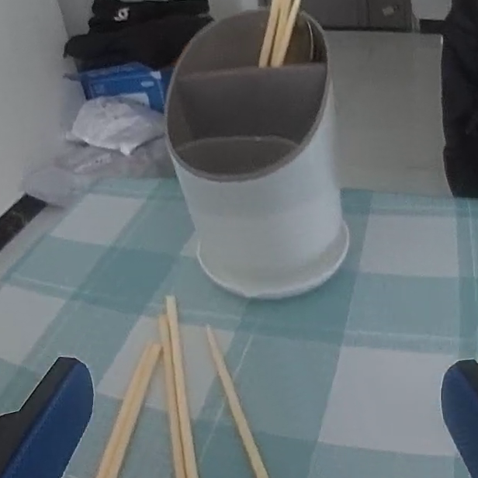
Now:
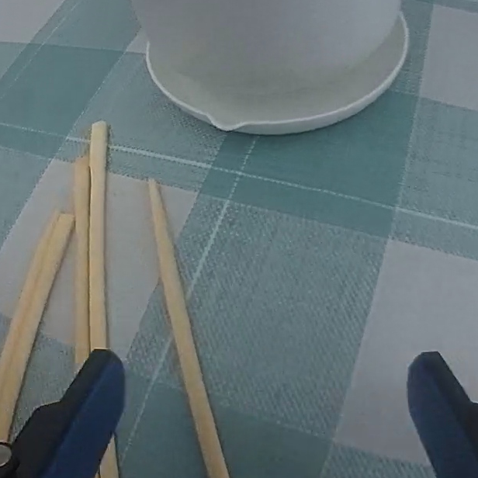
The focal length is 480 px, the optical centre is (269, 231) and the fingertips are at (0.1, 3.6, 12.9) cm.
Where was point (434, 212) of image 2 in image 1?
[368, 330]
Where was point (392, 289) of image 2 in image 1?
[346, 369]
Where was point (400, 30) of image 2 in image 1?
[343, 233]
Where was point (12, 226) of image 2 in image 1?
[118, 352]
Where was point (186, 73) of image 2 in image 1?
[225, 268]
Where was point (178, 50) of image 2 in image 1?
[223, 254]
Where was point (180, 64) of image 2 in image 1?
[223, 262]
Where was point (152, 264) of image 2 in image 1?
[211, 367]
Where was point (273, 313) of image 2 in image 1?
[281, 385]
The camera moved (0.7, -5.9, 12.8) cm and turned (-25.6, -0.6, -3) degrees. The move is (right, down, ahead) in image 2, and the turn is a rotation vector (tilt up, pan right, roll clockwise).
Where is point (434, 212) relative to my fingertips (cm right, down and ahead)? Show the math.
Same point in image 1: (368, 330)
Lens distortion: too large to triangulate
Estimated depth ≈ 15.7 cm
Right of the camera ≈ 5.6 cm
Down from the camera ≈ -0.7 cm
From the fingertips = (right, down, depth) - fingertips = (5.6, -0.7, 15.7) - (0.1, 3.6, 12.9) = (5.5, -4.3, 2.8) cm
Between the fingers? no
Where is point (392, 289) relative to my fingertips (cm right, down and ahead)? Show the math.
Same point in image 1: (346, 369)
Lens distortion: small
With the camera's turn undone = (346, 369) rotated by (25.6, 0.6, 3) degrees = (348, 154)
Disparity in y = 154 - 289 = -135 px
Pixels from centre = 154 - 231 = -77 px
Depth = (focal length * move down - pixels from centre * move ahead) / disparity = (480 * (-5.9) - (-77) * 12.8) / (-135) = (-2832 - (-985.6)) / (-135) = -1846.4 / (-135) = 13.7 cm
Right of the camera = (x - centre x) * depth / focal length = (392 - 269) * 13.7 / 480 = 3.5 cm
Down from the camera = (y - centre y) * depth / focal length = (289 - 231) * 13.7 / 480 = 1.7 cm
From the fingertips = (right, down, depth) - fingertips = (3.5, 1.7, 13.7) - (0.1, 3.6, 12.9) = (3.4, -1.9, 0.8) cm
Between the fingers? maybe
